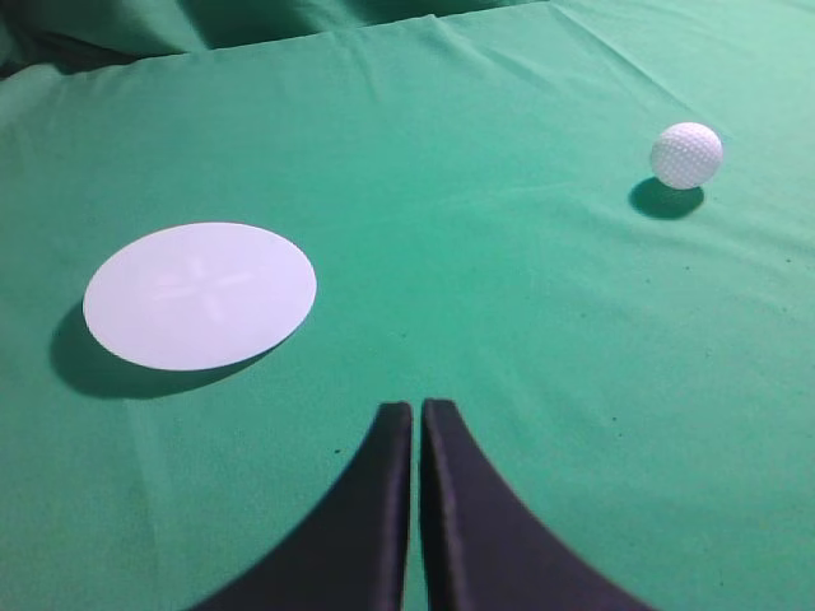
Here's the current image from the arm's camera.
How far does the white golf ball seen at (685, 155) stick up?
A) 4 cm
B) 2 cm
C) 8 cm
A
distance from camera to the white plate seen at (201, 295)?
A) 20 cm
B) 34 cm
B
